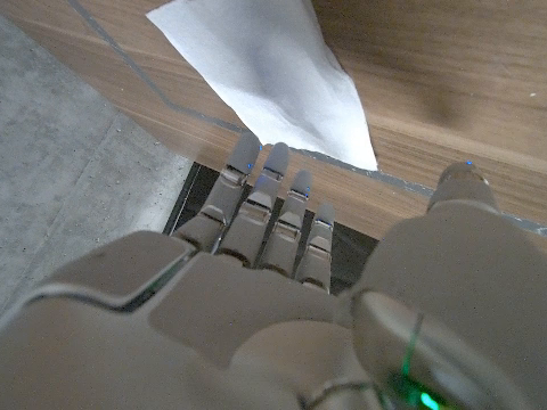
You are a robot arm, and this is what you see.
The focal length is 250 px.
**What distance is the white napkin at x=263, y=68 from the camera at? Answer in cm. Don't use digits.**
eighteen centimetres

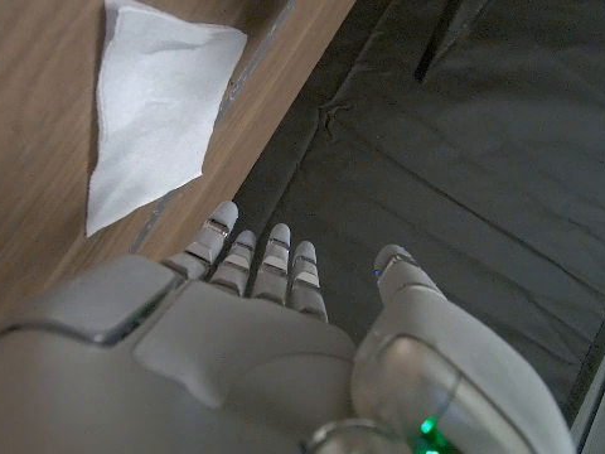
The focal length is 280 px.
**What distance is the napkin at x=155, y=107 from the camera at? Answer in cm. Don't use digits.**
twenty-one centimetres

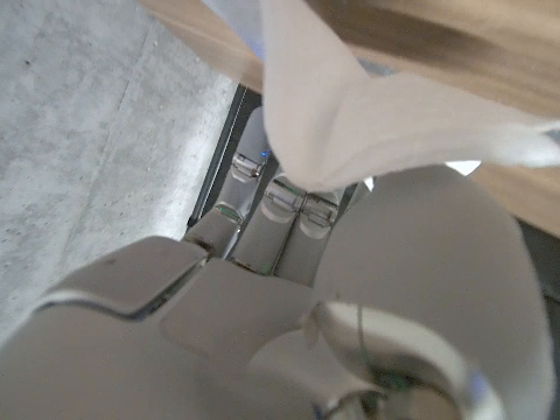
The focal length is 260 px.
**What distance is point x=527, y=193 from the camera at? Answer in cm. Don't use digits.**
twenty-six centimetres

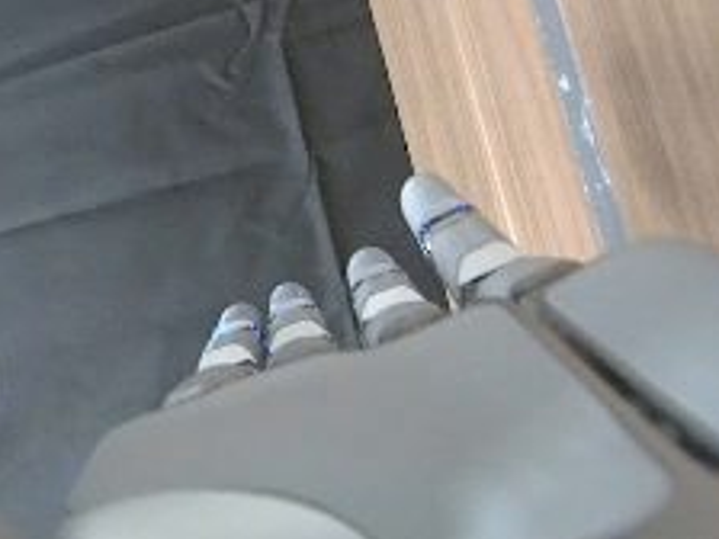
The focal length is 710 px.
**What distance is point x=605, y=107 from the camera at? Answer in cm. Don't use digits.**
twenty-five centimetres

